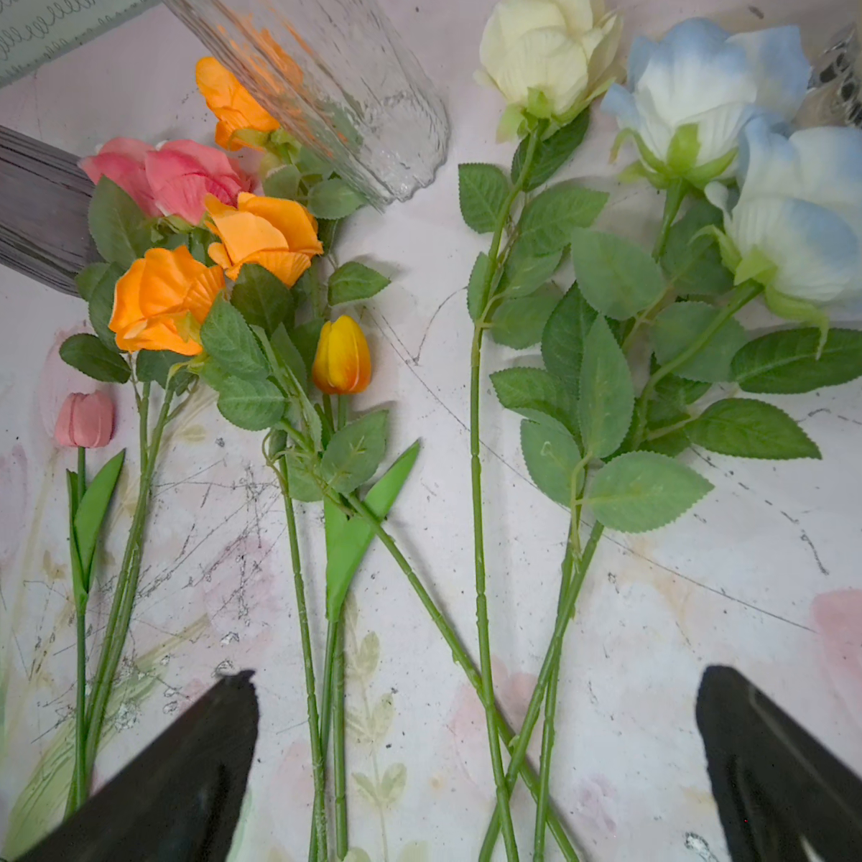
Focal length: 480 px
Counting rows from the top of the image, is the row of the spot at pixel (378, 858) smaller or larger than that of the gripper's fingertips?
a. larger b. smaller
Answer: a
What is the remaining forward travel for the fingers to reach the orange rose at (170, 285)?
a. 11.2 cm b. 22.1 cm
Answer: b
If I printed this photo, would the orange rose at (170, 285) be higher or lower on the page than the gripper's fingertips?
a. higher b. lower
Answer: a
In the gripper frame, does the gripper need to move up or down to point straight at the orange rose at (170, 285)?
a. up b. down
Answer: a
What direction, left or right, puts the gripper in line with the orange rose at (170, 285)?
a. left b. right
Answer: a
